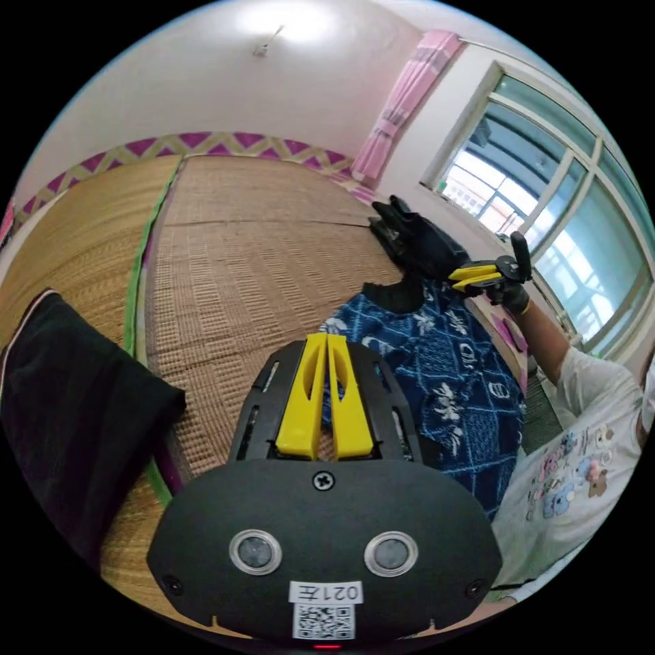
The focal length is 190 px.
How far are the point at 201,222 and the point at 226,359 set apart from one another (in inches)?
14.23

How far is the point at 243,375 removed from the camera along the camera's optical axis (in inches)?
8.12

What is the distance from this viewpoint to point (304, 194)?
0.691m

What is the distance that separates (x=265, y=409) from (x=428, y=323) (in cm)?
41.3

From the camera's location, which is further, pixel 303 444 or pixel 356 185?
pixel 356 185

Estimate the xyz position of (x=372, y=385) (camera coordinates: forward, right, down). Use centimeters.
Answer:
(8.4, 1.9, 2.4)

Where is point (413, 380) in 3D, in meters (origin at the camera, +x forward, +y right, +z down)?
(0.290, 0.136, 0.077)

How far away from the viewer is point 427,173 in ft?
3.642

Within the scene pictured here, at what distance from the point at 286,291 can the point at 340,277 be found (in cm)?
13.0

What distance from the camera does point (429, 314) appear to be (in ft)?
1.387

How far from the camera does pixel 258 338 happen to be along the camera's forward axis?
0.789 feet

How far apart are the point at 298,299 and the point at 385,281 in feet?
0.799

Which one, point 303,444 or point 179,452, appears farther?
point 179,452

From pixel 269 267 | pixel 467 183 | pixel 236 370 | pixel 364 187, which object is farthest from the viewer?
pixel 364 187

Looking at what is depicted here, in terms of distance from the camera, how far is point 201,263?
10.73 inches

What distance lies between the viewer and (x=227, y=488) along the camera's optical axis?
0.133 feet

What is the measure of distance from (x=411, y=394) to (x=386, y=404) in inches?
9.07

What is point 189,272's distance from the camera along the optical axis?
0.251 meters

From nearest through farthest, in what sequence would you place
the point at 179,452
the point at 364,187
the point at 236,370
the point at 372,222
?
the point at 179,452
the point at 236,370
the point at 372,222
the point at 364,187

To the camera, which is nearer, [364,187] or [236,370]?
[236,370]

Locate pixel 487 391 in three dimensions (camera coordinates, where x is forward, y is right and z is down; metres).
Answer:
(0.350, 0.373, 0.138)

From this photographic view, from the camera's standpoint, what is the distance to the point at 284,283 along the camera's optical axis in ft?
1.045

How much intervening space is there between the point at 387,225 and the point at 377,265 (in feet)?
0.529
